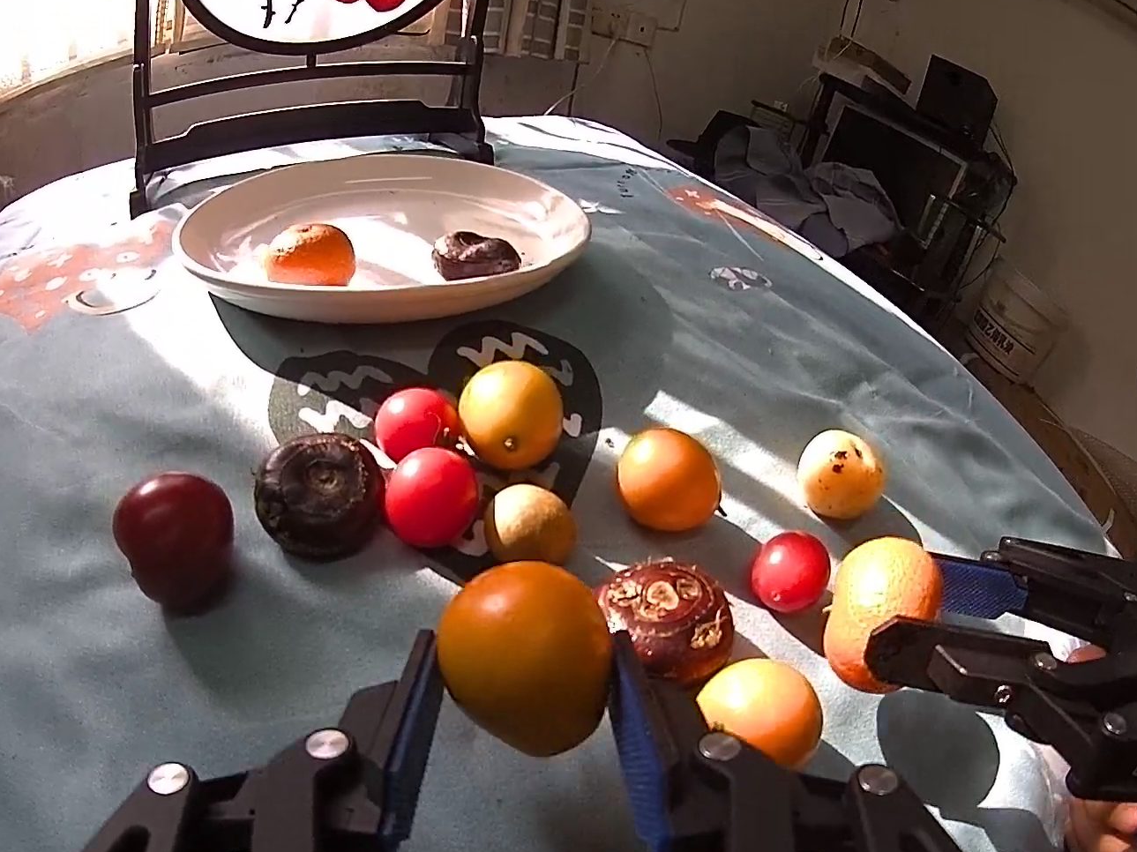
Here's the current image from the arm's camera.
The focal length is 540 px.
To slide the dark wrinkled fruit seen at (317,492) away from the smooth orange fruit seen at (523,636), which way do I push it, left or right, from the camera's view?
left
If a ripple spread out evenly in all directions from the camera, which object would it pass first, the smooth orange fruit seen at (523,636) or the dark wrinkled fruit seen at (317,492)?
the smooth orange fruit
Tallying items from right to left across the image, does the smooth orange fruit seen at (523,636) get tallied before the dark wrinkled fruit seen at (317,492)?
yes
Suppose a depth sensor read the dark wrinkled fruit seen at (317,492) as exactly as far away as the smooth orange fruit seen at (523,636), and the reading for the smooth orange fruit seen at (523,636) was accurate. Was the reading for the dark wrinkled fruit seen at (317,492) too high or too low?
too low
